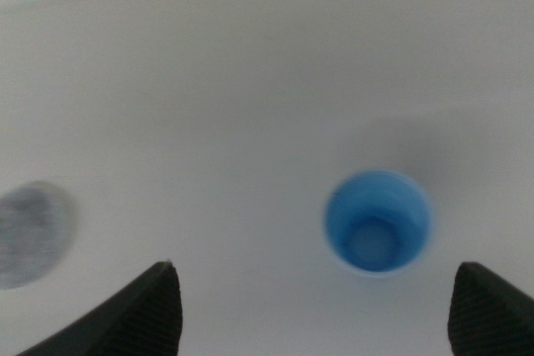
end effector approach offset of the cup at pixel x=379, y=222 (inches): 8.7
required lateral move for the cup at pixel x=379, y=222: right
